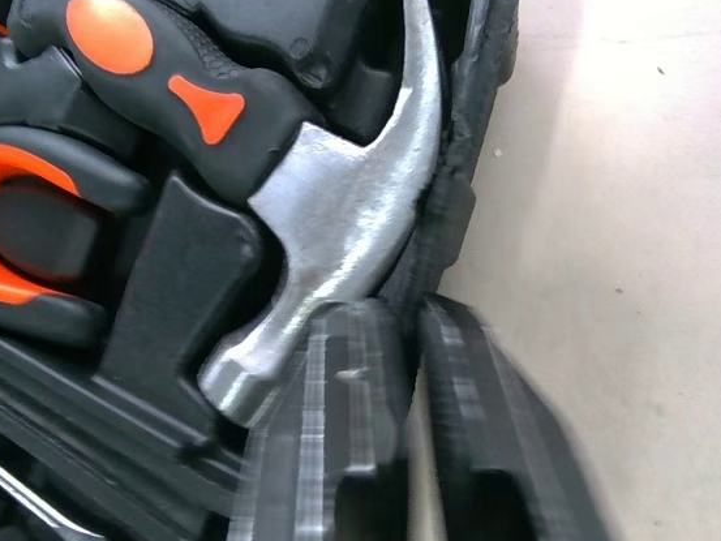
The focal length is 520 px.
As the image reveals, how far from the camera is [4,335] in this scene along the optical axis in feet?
0.392

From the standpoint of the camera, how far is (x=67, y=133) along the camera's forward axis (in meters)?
0.117

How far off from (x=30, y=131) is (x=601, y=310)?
0.139m

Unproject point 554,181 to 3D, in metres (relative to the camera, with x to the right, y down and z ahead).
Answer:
(0.045, -0.021, 0.121)

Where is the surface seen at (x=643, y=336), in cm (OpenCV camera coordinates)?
(6.1, 1.4, 11.2)

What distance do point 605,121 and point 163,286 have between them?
0.351 feet

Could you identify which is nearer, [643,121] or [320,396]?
[320,396]

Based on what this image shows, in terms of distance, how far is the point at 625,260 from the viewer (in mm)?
115

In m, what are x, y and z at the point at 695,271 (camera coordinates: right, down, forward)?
(0.071, 0.000, 0.111)

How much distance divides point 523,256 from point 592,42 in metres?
0.055

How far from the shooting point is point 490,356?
0.239 ft

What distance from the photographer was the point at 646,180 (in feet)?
0.381

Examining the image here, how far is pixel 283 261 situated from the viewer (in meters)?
0.104

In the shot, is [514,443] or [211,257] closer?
[514,443]

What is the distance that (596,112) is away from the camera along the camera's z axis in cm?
12.1

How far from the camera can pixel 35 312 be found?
0.116 metres

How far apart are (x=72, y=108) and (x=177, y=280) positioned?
50mm

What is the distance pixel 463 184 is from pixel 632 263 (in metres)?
0.048

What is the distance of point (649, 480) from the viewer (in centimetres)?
10.9

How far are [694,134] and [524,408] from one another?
0.086m
